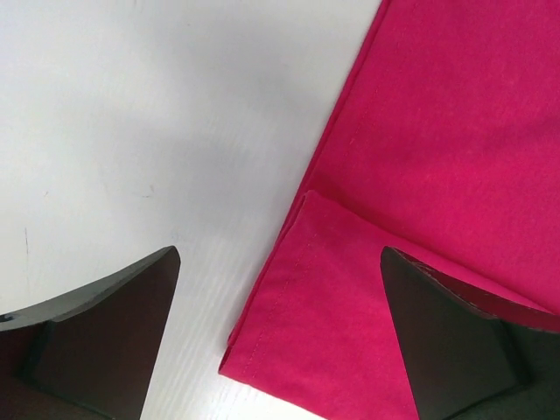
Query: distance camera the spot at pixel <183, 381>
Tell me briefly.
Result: Maybe 22.0 cm.
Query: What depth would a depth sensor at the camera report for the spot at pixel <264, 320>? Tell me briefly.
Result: Around 20.7 cm.
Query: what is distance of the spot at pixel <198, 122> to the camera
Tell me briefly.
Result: Estimated at 19.2 cm.
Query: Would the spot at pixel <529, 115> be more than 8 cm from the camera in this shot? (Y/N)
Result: Y
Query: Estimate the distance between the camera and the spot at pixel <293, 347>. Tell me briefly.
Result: 20.8 cm from the camera.
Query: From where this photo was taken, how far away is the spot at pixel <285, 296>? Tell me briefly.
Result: I'd estimate 20.3 cm.
